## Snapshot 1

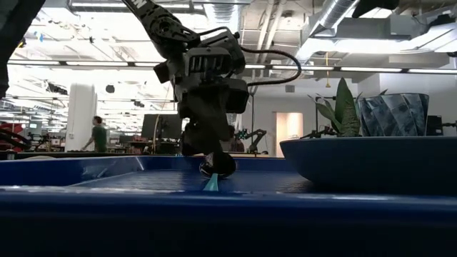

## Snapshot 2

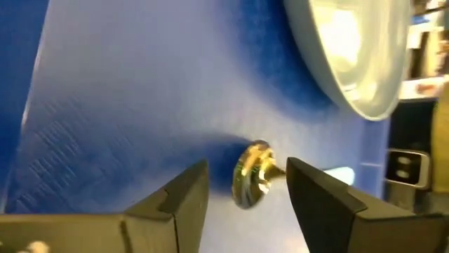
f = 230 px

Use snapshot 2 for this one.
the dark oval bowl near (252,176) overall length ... 3.8 centimetres.
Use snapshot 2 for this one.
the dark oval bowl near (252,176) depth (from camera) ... 13.0 centimetres.
